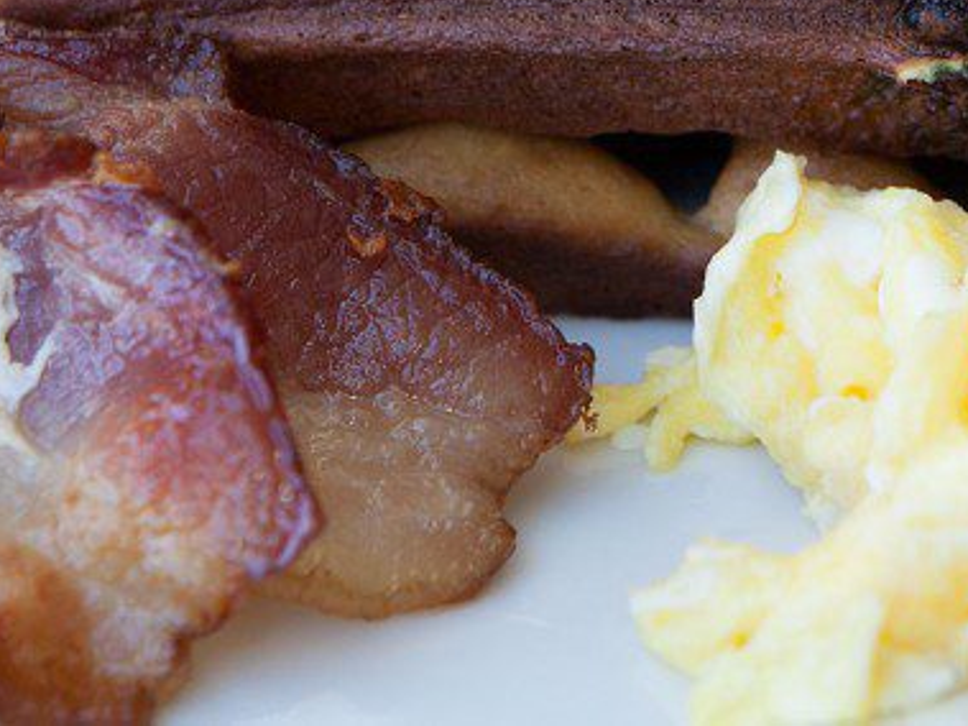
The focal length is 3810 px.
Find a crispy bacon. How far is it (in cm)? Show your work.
Position in the image: (330, 313)
Edges: (16, 26), (514, 538)
Size in pixels = √((514 − 16)² + (538 − 26)²) = 714 px
Actual size ≈ 5.2 cm
Distance = focal length × actual size / size in pixels = 3810 × 5.2 / 714 = 27.7 cm
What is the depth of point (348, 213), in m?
0.282
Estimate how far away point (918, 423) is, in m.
0.263
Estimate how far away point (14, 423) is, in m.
0.266
